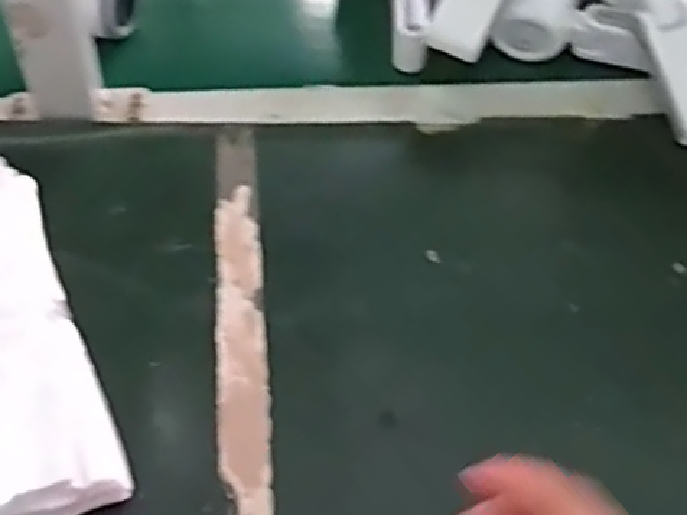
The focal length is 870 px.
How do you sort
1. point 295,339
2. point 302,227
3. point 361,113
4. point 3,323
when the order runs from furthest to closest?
point 361,113 > point 302,227 > point 295,339 > point 3,323

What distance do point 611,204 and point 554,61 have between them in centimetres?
14.2

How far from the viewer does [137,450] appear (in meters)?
0.464

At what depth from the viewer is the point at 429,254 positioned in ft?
1.821

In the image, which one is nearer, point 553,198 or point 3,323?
point 3,323

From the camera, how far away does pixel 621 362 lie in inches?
20.91

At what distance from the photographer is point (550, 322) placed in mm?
539

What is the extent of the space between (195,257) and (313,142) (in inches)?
5.02

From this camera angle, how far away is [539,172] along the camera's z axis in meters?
0.591

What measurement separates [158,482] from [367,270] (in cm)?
18.1

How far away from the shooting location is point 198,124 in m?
0.604

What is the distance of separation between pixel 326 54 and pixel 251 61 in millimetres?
70

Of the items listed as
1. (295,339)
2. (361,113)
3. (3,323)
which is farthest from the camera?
(361,113)

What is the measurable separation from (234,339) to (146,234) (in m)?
0.094

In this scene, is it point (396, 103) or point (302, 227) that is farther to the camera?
point (396, 103)

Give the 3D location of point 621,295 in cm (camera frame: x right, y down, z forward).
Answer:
(17.4, 2.3, 55.0)

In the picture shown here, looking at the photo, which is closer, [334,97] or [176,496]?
[176,496]

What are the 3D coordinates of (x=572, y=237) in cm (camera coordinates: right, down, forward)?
(14.7, -1.3, 56.6)

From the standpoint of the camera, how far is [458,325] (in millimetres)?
528

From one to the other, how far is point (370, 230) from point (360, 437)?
0.146m

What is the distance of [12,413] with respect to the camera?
0.425 m

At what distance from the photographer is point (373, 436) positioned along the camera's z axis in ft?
1.566

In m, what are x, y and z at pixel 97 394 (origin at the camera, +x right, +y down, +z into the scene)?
(-0.131, 0.073, 0.459)
